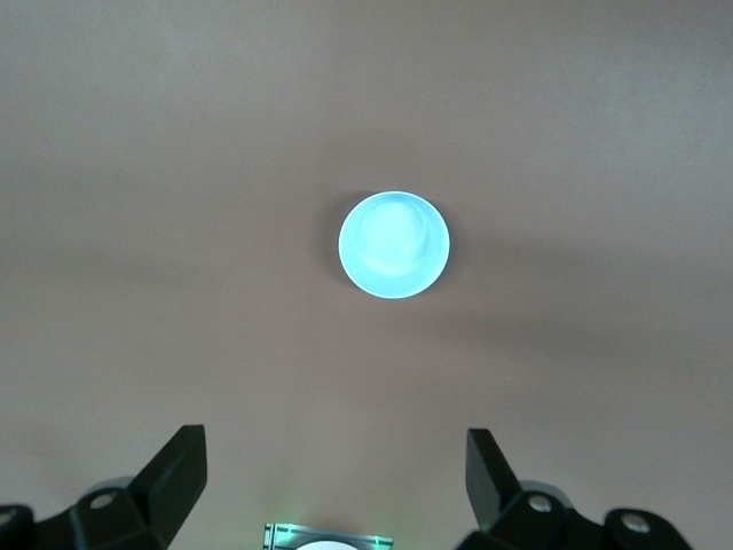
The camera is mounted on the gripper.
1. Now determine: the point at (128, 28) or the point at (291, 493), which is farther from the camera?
the point at (291, 493)
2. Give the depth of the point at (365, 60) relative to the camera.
0.459 m
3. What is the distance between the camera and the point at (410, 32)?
0.450 m
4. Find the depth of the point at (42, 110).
0.480 m
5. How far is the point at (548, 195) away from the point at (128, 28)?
0.482 m
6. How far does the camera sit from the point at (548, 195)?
0.501 m
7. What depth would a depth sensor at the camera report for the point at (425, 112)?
0.475 m
